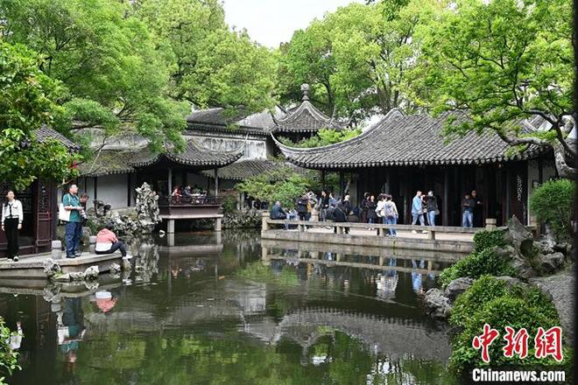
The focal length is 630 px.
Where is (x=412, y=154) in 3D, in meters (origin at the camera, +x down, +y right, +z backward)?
(-1.42, 4.59, -23.44)

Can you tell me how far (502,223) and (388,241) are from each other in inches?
180

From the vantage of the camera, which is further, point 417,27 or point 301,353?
point 417,27

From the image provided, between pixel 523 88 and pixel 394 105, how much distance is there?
22.4 meters

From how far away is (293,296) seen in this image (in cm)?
1180

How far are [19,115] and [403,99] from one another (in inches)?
1262

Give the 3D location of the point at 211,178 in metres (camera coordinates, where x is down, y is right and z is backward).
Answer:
(-0.76, -4.36, -35.38)

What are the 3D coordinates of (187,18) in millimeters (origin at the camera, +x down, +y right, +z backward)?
(-9956, -5793, -36000)

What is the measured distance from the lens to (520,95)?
484 inches

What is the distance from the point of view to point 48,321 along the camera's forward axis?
941cm

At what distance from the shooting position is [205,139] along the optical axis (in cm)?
3747

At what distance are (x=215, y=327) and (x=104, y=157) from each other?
79.6ft

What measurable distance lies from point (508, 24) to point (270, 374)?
8.10 meters

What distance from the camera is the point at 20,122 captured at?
6.80m

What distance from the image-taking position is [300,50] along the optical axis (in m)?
42.2

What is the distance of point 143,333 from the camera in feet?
28.8

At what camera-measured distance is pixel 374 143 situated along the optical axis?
26.4 m

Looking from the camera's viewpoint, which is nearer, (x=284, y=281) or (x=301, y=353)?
(x=301, y=353)

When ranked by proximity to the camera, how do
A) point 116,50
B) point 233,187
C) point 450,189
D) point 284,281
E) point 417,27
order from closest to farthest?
point 284,281, point 116,50, point 450,189, point 417,27, point 233,187

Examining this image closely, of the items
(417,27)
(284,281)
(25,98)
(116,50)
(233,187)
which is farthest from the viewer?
(233,187)

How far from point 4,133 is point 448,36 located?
8.67 meters

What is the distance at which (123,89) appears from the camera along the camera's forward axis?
72.3ft

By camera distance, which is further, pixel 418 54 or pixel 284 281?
pixel 418 54
